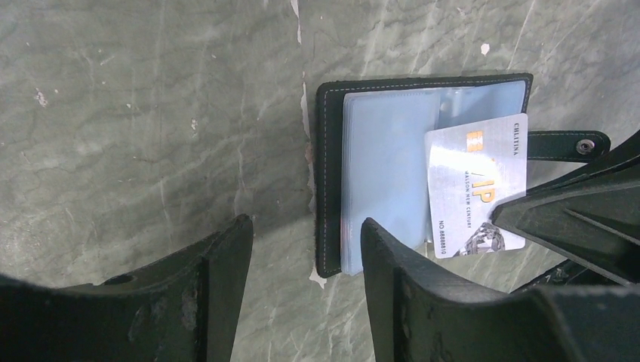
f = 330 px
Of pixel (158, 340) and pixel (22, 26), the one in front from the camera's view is pixel (158, 340).
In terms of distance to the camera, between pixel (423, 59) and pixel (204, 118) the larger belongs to pixel (423, 59).
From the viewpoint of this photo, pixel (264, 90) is 0.14m away.
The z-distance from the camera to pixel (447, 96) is 0.17m.
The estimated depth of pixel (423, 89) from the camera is 0.17m.
